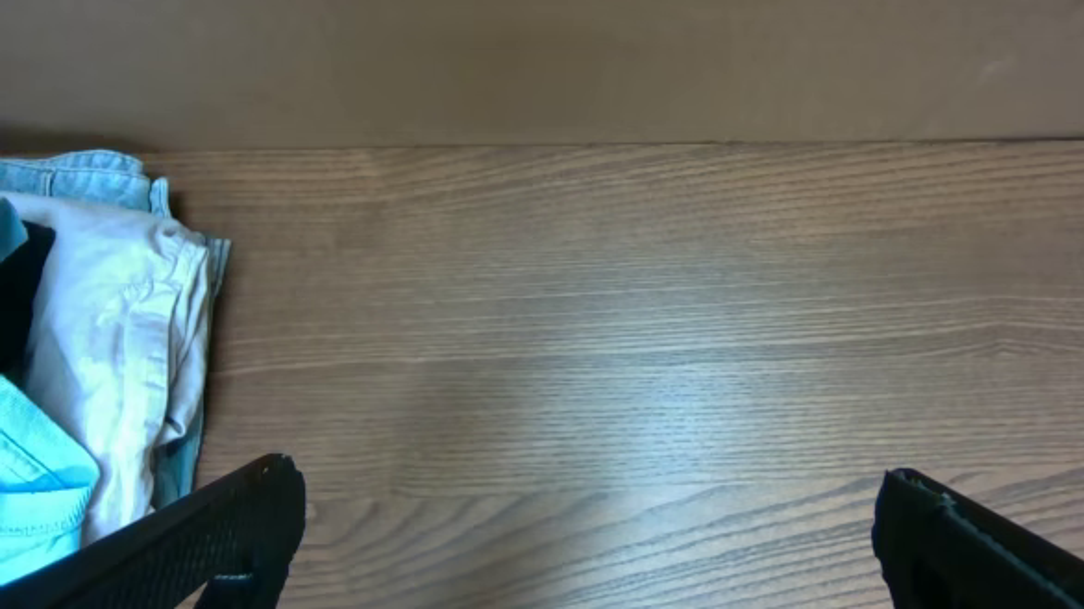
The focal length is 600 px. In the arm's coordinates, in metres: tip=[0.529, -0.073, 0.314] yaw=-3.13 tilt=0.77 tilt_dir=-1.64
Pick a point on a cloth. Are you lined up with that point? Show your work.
Cloth: pixel (121, 304)
Spot straight below the gripper: (551, 475)
Offset right in the image ~ -0.241 m
Offset up in the image ~ 0.088 m
Image right, in the arm's axes = (cos(yaw), sin(yaw)) = (cos(-3.13), sin(-3.13)) = (-1.000, -0.012)
Image up, in the arm's axes = (-sin(yaw), cos(yaw)) = (0.012, -1.000)
Move = offset right * image right + offset up * image up = -0.241 * (-1.000, -0.012) + 0.088 * (0.012, -1.000) = (0.242, -0.085) m
Goal = tip + move = (0.529, -0.073) + (0.242, -0.085) = (0.771, -0.158) m
Length of the move = sqrt(0.242**2 + (-0.085)**2) = 0.256 m
Lined up (within 0.02 m)? 0.256 >= 0.02, so no
